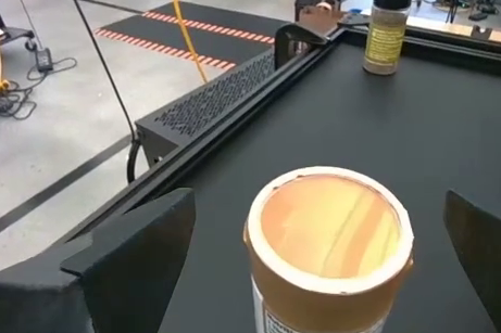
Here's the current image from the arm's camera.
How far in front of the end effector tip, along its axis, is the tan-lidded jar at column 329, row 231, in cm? Looks like 1.3 cm.
